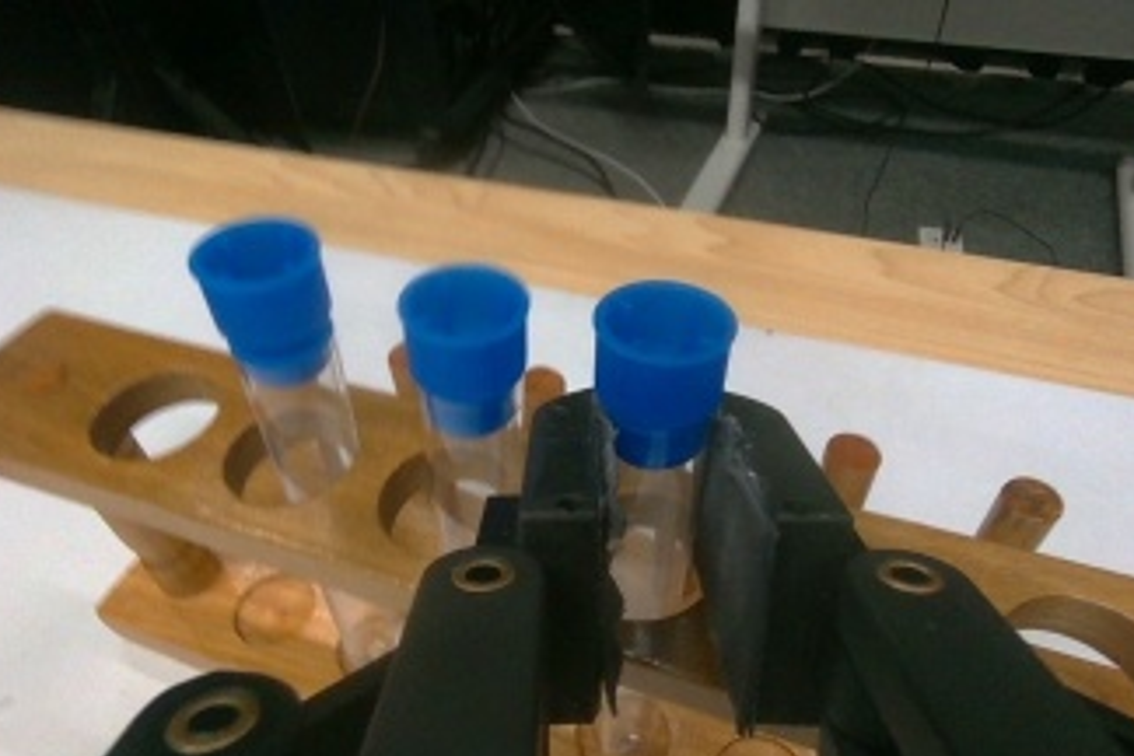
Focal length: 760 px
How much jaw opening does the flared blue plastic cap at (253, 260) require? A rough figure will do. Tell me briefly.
Looks like 14mm.
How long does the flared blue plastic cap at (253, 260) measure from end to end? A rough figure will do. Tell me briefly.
22mm.
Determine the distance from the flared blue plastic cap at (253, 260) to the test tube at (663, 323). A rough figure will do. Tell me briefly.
About 56mm, straight-line.
